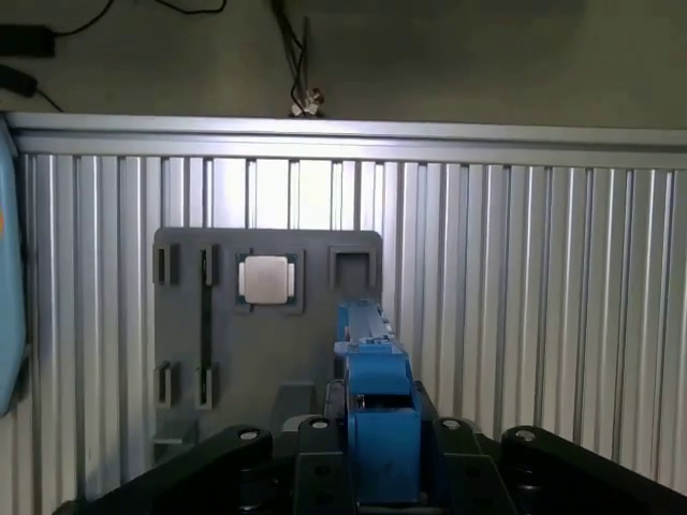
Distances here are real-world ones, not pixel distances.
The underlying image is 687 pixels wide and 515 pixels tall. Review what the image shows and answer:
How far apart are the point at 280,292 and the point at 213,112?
0.979 metres

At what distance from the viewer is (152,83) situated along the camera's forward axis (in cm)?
117.5

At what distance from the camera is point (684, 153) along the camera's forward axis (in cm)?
40.5

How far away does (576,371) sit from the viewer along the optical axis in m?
0.410

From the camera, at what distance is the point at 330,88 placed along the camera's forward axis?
1.188 m

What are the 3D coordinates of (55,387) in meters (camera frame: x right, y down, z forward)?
(-0.268, 0.117, 0.389)

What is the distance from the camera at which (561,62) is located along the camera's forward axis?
1215 millimetres

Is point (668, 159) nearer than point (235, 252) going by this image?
No

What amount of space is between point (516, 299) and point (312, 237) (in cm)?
20.2

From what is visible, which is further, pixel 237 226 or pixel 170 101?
pixel 170 101

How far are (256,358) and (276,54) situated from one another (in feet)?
3.438

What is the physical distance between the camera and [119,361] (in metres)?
0.391

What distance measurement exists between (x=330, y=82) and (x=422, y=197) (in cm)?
91.6

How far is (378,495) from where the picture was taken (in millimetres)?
111

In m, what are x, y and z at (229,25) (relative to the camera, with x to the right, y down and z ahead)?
(-0.320, -0.667, 1.177)

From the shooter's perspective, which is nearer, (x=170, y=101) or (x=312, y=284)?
(x=312, y=284)

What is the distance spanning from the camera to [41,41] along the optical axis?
3.787ft

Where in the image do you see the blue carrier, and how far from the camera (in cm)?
(377, 403), 11.9 cm
